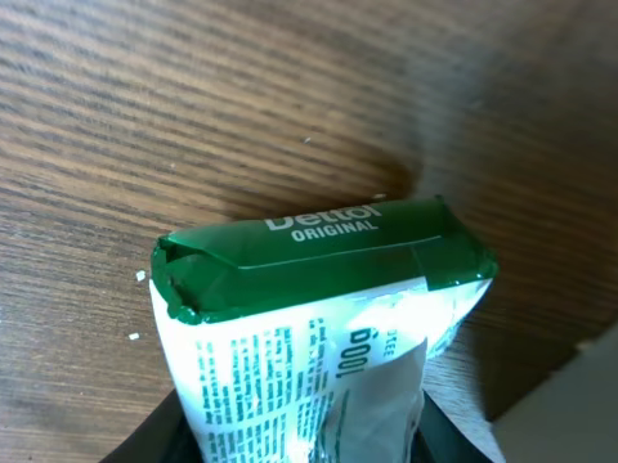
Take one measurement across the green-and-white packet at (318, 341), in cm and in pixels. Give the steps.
Real span: about 4.5 cm
Endpoints: (168, 362), (458, 323)
Span in the image = sqrt((458 - 168)^2 + (362 - 323)^2) = 293 px
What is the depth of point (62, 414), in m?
0.129
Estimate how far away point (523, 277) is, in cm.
11.3
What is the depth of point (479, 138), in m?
0.088
